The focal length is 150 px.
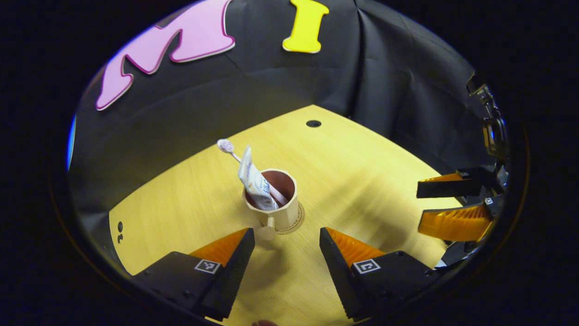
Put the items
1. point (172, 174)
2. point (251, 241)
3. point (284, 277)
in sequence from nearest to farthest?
point (251, 241) < point (284, 277) < point (172, 174)

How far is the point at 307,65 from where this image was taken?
407mm

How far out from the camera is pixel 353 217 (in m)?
0.260

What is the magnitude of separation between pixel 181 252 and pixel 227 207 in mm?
174

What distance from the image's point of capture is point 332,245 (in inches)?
3.83

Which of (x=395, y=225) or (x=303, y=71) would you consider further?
(x=303, y=71)

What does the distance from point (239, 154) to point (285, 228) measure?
267 mm

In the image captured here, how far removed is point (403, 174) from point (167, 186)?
0.679 m

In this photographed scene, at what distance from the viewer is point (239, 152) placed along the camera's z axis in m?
0.413

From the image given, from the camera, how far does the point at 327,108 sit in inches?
25.91

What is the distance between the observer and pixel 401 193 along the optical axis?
28.1cm

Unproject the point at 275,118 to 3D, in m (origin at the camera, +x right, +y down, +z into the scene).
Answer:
(-0.054, -0.192, 0.529)

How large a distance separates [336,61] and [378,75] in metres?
0.199

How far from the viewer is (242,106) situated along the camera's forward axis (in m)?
0.390

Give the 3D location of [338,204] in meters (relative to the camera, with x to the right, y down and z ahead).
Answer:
(0.104, 0.099, 0.286)

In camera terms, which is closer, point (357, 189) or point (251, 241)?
point (251, 241)

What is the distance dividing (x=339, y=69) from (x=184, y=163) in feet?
2.441

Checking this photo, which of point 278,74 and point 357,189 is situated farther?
point 278,74

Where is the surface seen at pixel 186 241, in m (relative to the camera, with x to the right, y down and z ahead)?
(-0.225, 0.192, 0.220)

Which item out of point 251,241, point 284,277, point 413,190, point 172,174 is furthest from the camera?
point 172,174

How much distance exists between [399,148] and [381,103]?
0.325m

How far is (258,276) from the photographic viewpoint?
0.600 ft

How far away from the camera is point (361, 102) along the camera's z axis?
63.1cm
